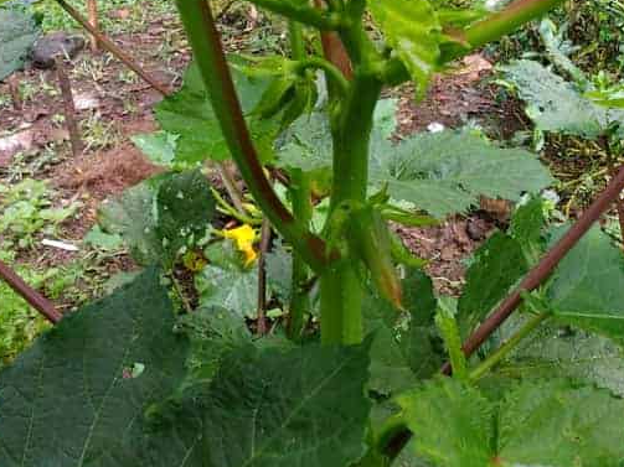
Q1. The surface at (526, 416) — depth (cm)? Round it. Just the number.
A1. 62

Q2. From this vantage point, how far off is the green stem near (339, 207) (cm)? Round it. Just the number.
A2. 55

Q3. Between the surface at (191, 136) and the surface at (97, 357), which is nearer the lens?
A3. surface at (97, 357)

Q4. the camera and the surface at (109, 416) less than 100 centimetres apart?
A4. Yes

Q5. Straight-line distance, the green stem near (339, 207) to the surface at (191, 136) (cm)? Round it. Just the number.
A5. 21

